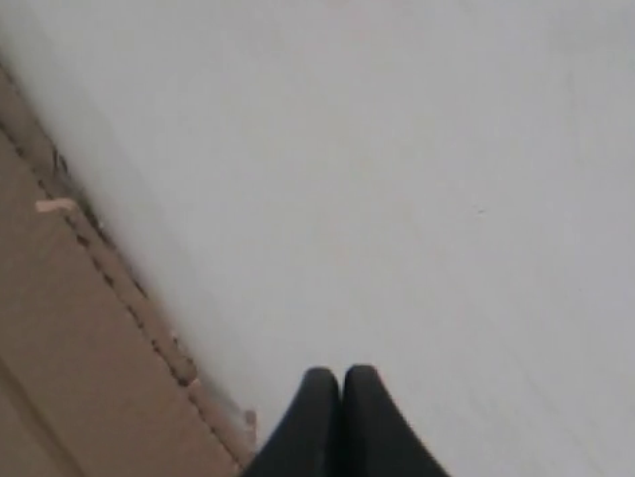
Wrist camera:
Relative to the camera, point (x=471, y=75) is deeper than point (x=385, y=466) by 198 mm.
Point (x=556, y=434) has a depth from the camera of 300 mm.
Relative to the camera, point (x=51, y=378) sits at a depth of 290 mm.
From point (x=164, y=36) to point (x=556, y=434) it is 245 mm.
